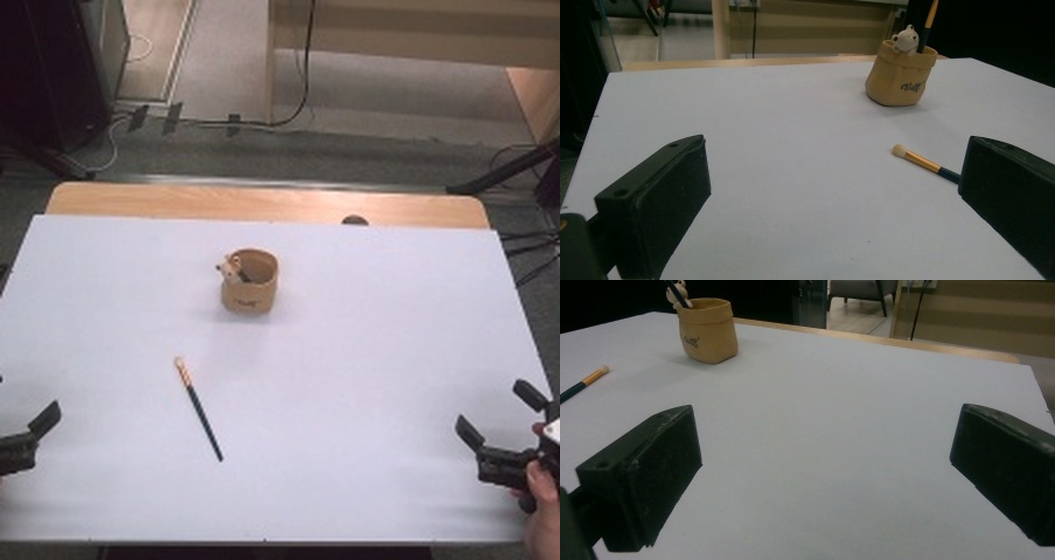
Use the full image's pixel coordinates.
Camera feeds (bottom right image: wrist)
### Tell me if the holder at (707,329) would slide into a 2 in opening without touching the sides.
No.

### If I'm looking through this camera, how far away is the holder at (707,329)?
34.4 cm.

